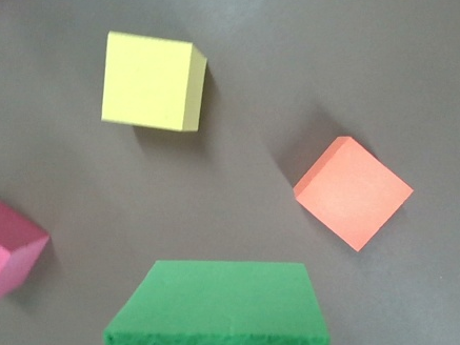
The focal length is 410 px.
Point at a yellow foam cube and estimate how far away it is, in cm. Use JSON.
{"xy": [154, 83], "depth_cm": 28.6}
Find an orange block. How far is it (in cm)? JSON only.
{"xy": [347, 188], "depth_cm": 29.6}
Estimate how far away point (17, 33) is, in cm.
34.7
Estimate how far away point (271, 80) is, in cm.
34.1
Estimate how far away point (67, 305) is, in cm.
39.3
